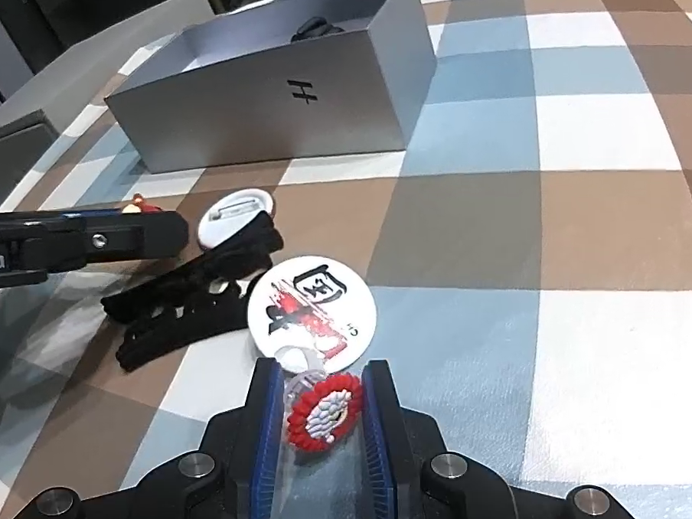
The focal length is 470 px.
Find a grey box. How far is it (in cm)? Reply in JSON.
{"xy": [232, 91], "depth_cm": 22.9}
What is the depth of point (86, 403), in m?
0.18
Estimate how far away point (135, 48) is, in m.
0.57
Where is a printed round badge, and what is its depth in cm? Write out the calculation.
Position in the image: (312, 301)
Edges: (251, 294), (374, 328)
Size in the image = sqrt((374 - 251)^2 + (328 - 294)^2) = 128 px
Actual size: about 4.3 cm
Distance from the camera = focal length * actual size / size in the image = 470 * 4.3 / 128 = 15.8 cm
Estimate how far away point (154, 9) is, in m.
0.67
